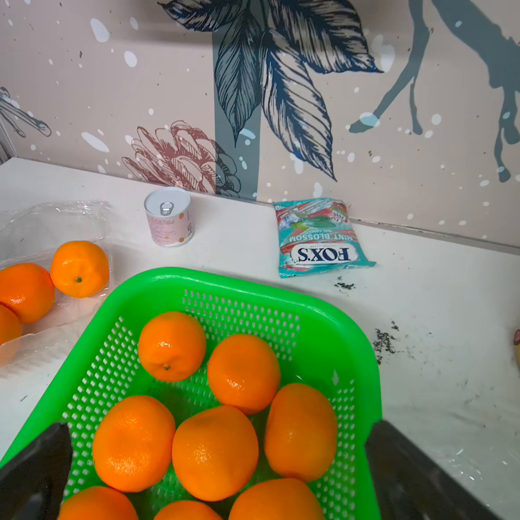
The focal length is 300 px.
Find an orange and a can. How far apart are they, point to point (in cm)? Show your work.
Orange: at (217, 451), depth ≈ 24.4 cm
Can: at (166, 204), depth ≈ 48.2 cm
Gap in the image plane ≈ 24.7 cm
Depth gap = 48.2 - 24.4 = 23.8 cm
Total distance = √(gap in the image plane² + depth gap²) = √(24.7² + 23.8²) = 34.3 cm
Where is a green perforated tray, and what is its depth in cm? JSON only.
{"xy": [324, 351], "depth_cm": 30.7}
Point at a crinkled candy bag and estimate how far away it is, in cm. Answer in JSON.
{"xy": [318, 239], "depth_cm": 45.8}
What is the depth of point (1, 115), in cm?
69.1
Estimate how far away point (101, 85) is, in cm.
56.9
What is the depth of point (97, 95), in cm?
58.4
